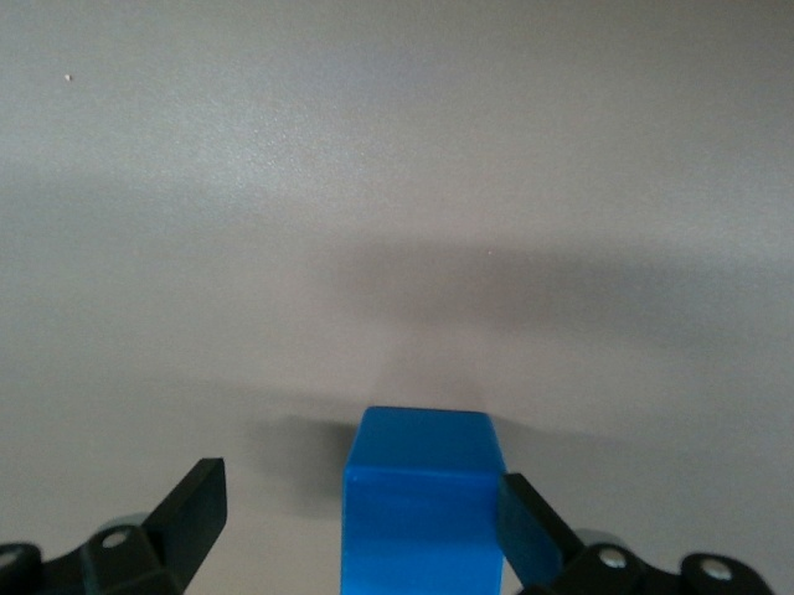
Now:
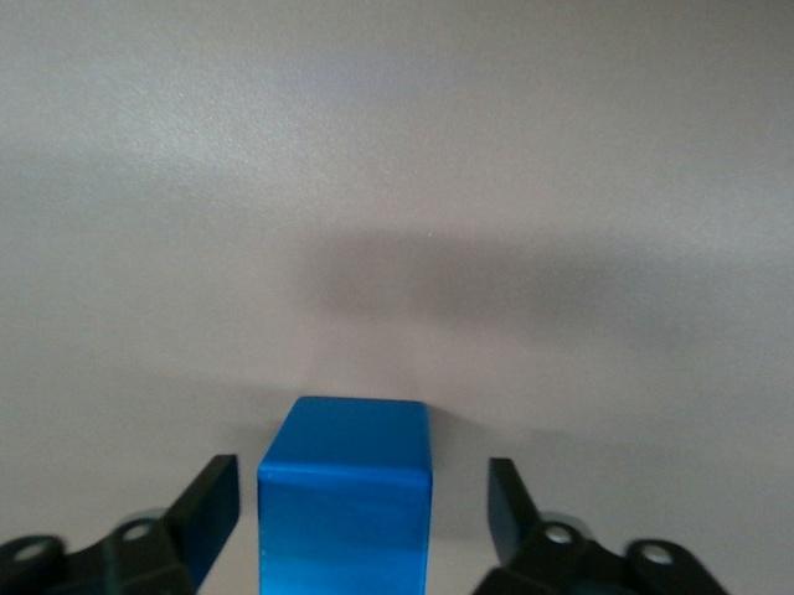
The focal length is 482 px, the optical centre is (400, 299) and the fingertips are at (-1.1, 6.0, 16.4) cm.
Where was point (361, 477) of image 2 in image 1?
[439, 483]
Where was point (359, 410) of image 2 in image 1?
[428, 420]
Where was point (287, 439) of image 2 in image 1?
[364, 445]
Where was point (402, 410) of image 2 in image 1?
[470, 420]
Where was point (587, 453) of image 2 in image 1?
[647, 462]
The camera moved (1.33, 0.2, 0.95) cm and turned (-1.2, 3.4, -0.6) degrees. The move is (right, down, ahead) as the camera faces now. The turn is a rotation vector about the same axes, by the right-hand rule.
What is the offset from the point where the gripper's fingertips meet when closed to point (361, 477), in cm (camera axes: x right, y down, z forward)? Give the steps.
Same point in image 1: (439, 483)
Lens distortion: small
Without the rotation = (439, 483) rotated by (1.2, -3.4, 0.6) degrees = (408, 471)
Shift in x = 408 − 361 = 47 px
Pixels from centre = 408 − 400 = 8 px
Depth = (focal length × move right − pixels from centre × move ahead) / shift = (482 × 1.33 − 8 × 0.95) / 47 = (641.06 − 7.6) / 47 = 633.46 / 47 = 13.5 cm
Right of the camera = (x − centre x) × depth / focal length = (361 − 400) × 13.5 / 482 = -1.1 cm
Down from the camera = (y − centre y) × depth / focal length = (477 − 299) × 13.5 / 482 = 5.0 cm
From the fingertips = (right, down, depth) − fingertips = (-1.1, 5.0, 13.5) − (-1.1, 6.0, 16.4) = (0.0, -1.0, -2.9) cm
Between the fingers? maybe
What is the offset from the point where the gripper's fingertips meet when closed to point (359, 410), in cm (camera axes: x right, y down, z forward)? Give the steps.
Same point in image 1: (428, 420)
Lens distortion: small
Without the rotation = (428, 420) rotated by (1.2, -3.4, 0.6) degrees = (398, 409)
Shift in x = 398 − 359 = 39 px
Pixels from centre = 398 − 400 = -2 px
Depth = (focal length × move right − pixels from centre × move ahead) / shift = (482 × 1.33 − (-2) × 0.95) / 39 = (641.06 − (-1.9)) / 39 = 642.96 / 39 = 16.5 cm
Right of the camera = (x − centre x) × depth / focal length = (359 − 400) × 16.5 / 482 = -1.4 cm
Down from the camera = (y − centre y) × depth / focal length = (410 − 299) × 16.5 / 482 = 3.8 cm
From the fingertips = (right, down, depth) − fingertips = (-1.4, 3.8, 16.5) − (-1.1, 6.0, 16.4) = (-0.3, -2.2, 0.1) cm
Between the fingers? no
